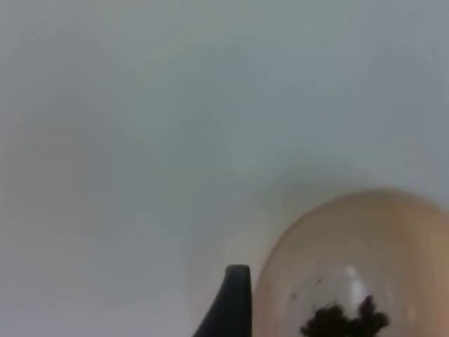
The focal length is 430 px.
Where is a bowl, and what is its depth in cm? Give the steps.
Location: (365, 246)
Endpoints: (350, 194), (350, 318)
Size in pixels = 318 - 194 = 124 px
Real size ≈ 8.1 cm
Depth = focal length * real size / size in pixels = 430 * 8.1 / 124 = 28.1 cm
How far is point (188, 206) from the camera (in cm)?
27.7
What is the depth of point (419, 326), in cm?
27.8
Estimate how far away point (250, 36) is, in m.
0.31
